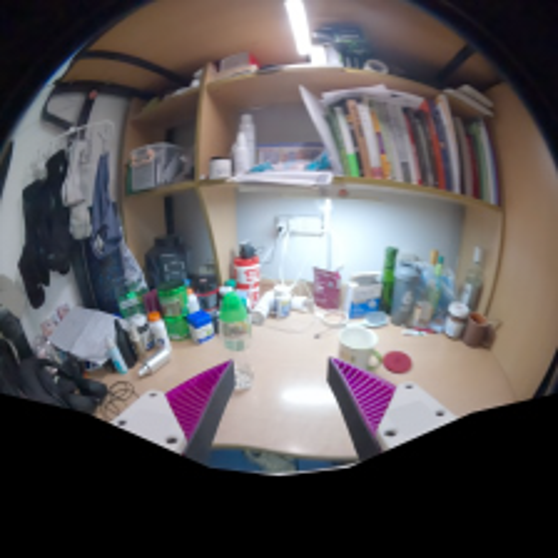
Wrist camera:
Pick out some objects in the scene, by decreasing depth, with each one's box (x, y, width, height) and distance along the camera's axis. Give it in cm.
1. green capped bottle: [381, 247, 18, 67]; 71.7 cm
2. white mug: [339, 324, 42, 47]; 50.9 cm
3. red round coaster: [384, 351, 27, 23]; 49.5 cm
4. book: [324, 107, 25, 70]; 48.0 cm
5. book: [334, 105, 25, 72]; 46.3 cm
6. book: [356, 100, 28, 79]; 45.3 cm
7. book: [386, 105, 28, 77]; 43.5 cm
8. book: [346, 100, 25, 77]; 43.1 cm
9. book: [374, 100, 30, 82]; 42.5 cm
10. book: [414, 110, 24, 77]; 39.6 cm

